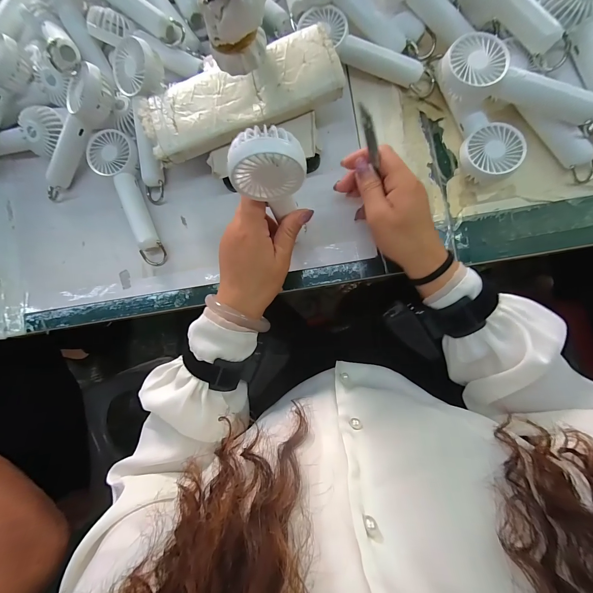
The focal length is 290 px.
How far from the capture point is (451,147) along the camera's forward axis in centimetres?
32.2

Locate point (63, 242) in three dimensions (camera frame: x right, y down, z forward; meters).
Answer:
(-0.302, -0.070, 0.374)

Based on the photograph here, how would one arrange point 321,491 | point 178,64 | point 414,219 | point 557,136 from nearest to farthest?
1. point 321,491
2. point 414,219
3. point 557,136
4. point 178,64

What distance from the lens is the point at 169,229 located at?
14.01 inches

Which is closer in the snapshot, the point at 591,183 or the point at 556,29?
the point at 556,29

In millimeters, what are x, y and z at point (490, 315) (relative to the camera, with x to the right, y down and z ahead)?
(179, 17, 267)

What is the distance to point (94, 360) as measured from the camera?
3.692 feet

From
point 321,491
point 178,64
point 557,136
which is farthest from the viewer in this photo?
point 178,64

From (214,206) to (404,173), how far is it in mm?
225

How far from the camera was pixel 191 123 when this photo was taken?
1.003 ft

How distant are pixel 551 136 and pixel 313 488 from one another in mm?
397

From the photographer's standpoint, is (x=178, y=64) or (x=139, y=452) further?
(x=178, y=64)

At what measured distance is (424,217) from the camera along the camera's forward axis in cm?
25.5

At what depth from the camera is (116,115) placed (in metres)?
0.347

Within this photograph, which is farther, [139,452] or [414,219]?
[139,452]

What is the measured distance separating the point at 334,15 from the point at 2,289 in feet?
1.731

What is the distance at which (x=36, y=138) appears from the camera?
349 mm

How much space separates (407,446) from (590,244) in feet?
0.962

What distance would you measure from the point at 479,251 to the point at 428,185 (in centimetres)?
9.0

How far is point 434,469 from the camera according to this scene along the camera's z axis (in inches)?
7.53

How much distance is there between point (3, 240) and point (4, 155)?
113mm

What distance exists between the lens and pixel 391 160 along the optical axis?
10.33 inches

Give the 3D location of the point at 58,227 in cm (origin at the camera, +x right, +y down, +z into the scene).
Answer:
(-31.0, -9.0, 37.7)
